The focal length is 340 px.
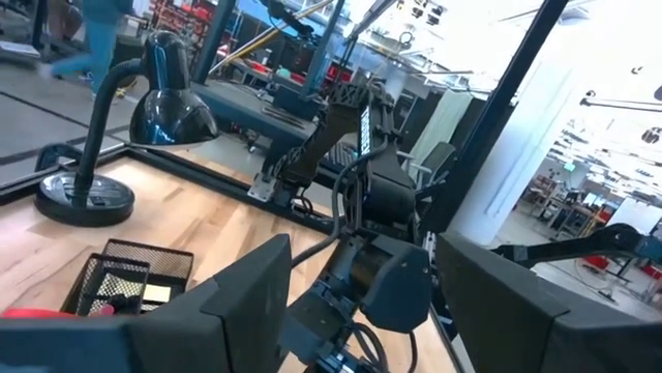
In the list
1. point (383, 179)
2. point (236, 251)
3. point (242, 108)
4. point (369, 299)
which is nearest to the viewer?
point (369, 299)

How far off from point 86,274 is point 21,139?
7.524 feet

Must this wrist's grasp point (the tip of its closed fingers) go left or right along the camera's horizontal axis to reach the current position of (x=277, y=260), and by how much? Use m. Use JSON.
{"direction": "left", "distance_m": 0.025}

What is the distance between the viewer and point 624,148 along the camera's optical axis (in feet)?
13.445

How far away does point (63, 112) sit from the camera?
2.445 metres

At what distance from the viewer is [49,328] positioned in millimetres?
35

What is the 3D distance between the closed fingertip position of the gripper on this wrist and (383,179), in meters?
0.216

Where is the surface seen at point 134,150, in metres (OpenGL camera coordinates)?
(-0.425, 0.083, -0.710)

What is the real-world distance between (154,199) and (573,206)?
520.3cm

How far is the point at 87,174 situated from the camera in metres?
0.513

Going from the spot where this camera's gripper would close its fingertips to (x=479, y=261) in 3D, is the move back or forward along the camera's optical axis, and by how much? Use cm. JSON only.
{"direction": "back", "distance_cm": 2.7}

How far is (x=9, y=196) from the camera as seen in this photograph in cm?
44.9

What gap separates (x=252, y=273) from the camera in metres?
0.076

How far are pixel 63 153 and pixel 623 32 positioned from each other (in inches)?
194.78

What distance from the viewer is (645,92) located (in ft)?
12.424

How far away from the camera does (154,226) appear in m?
0.540

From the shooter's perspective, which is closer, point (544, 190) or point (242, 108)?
point (242, 108)

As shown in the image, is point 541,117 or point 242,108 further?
point 541,117

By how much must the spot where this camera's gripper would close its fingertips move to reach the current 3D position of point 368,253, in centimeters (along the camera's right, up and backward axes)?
(2.0, -3.6, -18.4)

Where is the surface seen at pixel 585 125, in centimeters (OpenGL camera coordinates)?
(322.2, 81.5, -423.6)

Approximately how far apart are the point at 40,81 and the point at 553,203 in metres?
5.812

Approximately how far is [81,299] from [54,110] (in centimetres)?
283.6

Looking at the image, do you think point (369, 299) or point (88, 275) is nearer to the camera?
point (369, 299)

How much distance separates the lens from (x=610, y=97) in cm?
390.2

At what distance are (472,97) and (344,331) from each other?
11.751 feet

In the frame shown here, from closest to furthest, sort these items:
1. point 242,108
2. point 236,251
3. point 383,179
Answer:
point 383,179, point 236,251, point 242,108

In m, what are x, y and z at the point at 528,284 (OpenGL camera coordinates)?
(0.041, -0.020, -0.070)
